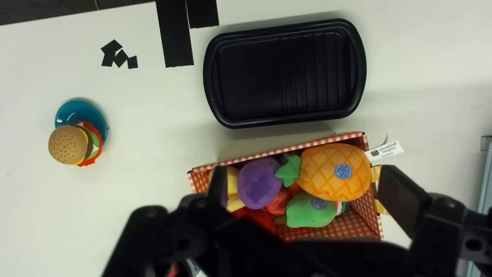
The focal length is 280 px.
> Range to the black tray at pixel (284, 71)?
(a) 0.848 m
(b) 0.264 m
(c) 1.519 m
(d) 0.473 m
(d) 0.473 m
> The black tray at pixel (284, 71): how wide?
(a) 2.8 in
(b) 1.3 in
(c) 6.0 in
(c) 6.0 in
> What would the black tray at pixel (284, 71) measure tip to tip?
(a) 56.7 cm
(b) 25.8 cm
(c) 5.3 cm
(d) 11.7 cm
(b) 25.8 cm
